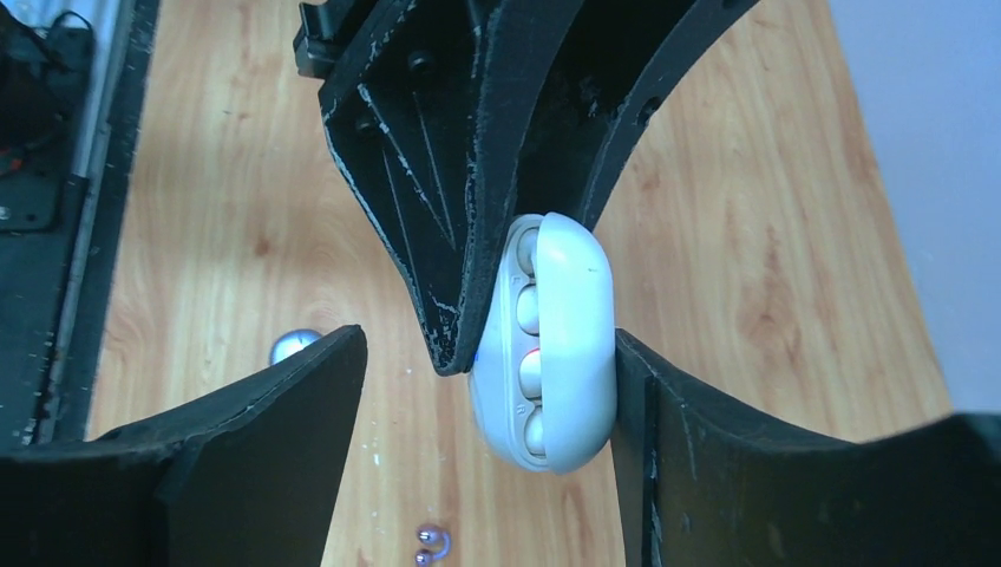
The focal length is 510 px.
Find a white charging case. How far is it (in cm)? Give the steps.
Pixel: (554, 343)
Edge pixels: (542, 216), (542, 471)
Size in pixels = 471 - 216 = 255 px
True size: about 6.3 cm
Depth = focal length * true size / size in pixels = 510 * 6.3 / 255 = 12.6 cm
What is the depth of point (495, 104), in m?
0.102
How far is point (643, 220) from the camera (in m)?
0.465
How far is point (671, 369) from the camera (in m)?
0.101
